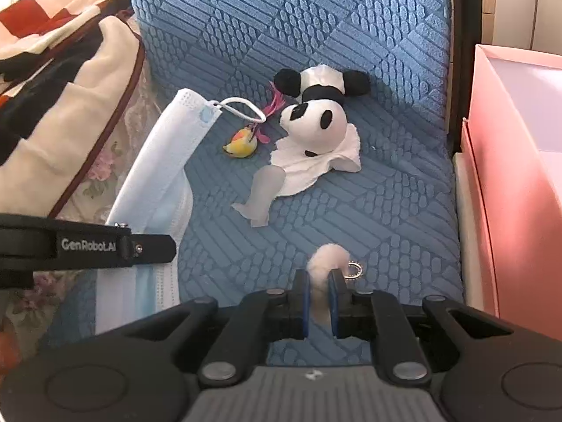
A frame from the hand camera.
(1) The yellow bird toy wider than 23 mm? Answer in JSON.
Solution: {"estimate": true}
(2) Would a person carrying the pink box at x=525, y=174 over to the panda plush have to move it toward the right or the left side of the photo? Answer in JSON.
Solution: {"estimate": "left"}
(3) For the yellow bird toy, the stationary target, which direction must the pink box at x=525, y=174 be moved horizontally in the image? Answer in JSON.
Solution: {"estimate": "left"}
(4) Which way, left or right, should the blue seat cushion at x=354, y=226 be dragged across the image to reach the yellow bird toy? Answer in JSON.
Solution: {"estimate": "left"}
